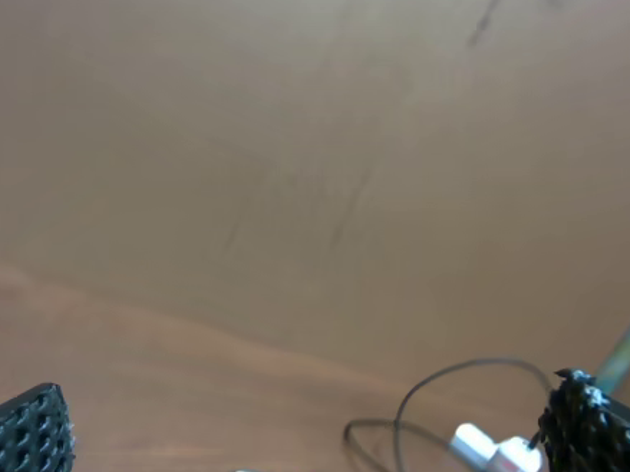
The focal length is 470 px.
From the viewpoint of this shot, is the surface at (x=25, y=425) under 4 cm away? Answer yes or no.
no
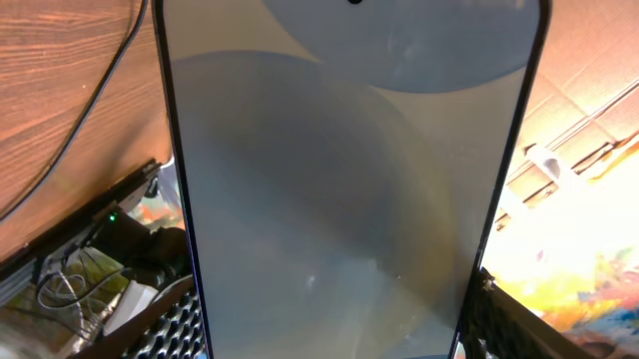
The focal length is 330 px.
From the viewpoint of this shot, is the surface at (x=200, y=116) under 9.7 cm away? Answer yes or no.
yes
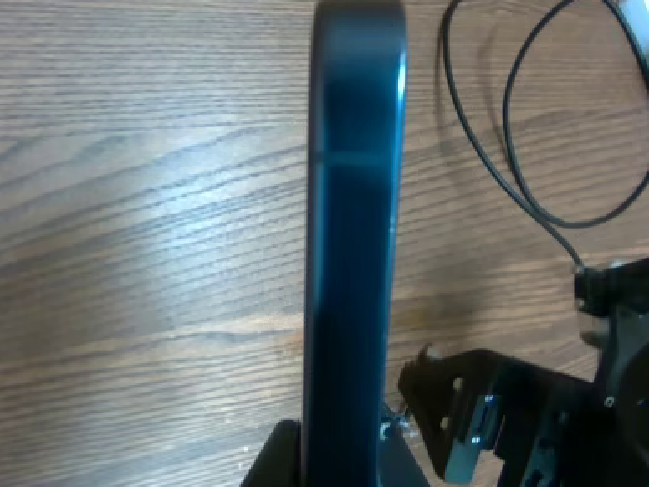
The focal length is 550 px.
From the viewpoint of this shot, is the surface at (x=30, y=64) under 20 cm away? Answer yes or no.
no
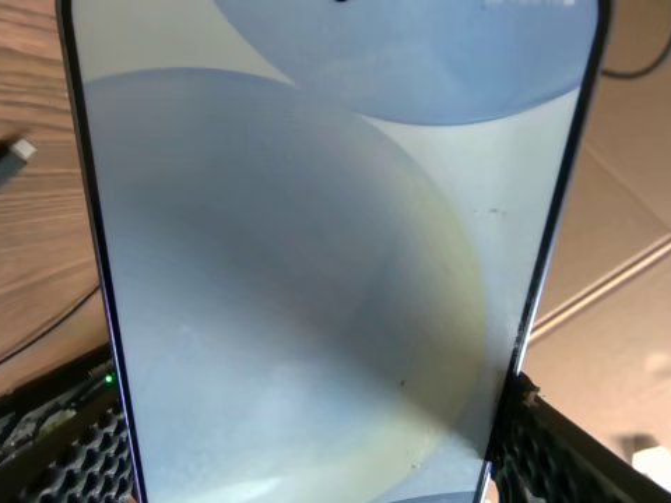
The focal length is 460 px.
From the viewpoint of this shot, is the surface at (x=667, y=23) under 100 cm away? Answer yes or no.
yes
